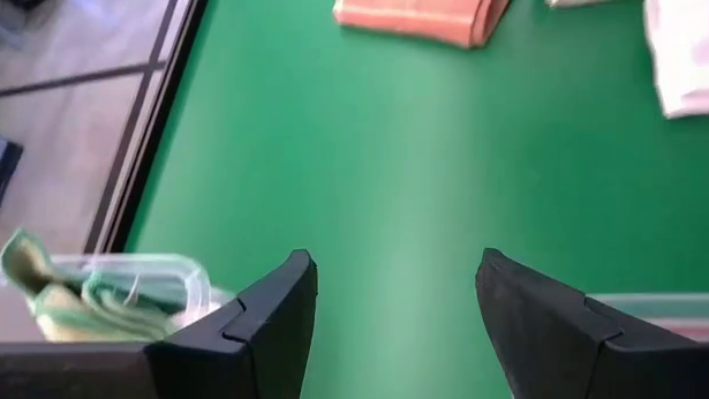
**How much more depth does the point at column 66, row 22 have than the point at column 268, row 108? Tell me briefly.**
248.3 cm.

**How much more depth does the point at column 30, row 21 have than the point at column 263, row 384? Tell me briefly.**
314.5 cm.

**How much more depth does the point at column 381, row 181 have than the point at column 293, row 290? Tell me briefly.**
32.3 cm.

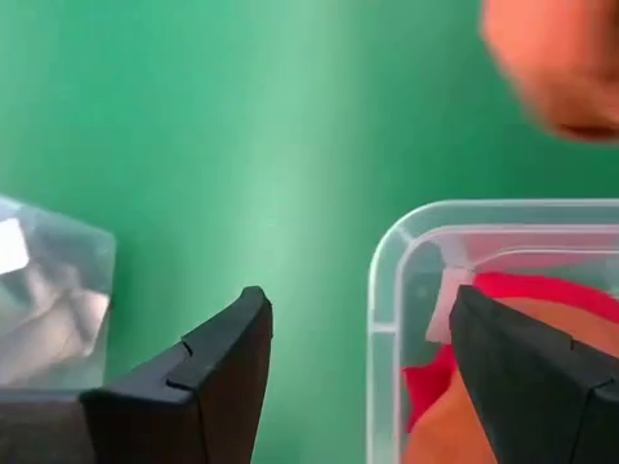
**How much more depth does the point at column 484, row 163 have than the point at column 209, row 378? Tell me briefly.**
25.5 cm.

